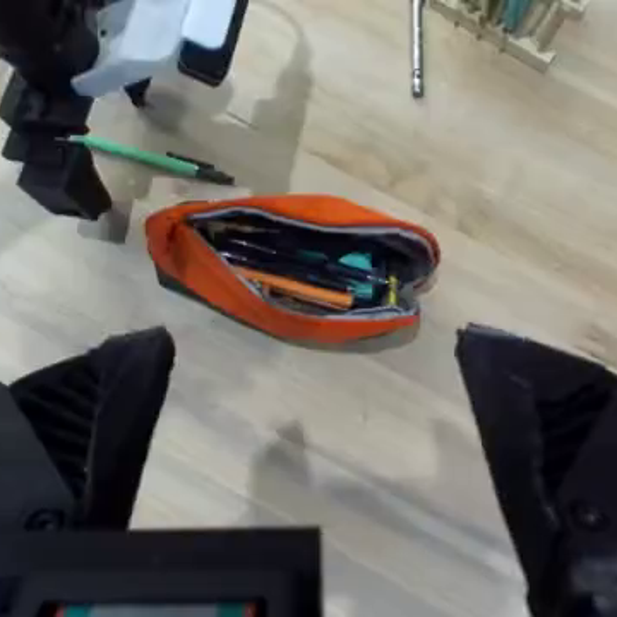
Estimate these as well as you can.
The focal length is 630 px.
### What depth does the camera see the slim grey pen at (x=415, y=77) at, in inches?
22.6 inches.

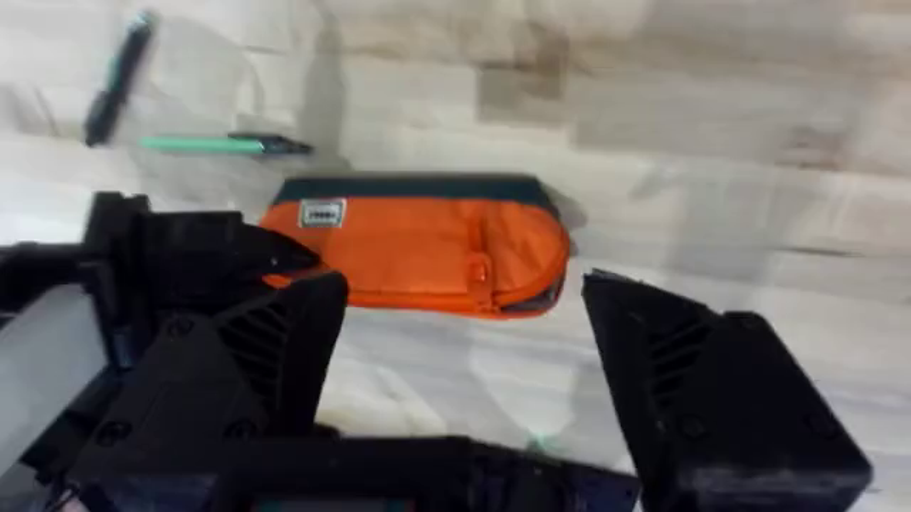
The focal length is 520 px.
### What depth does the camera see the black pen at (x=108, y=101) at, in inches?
16.3 inches.

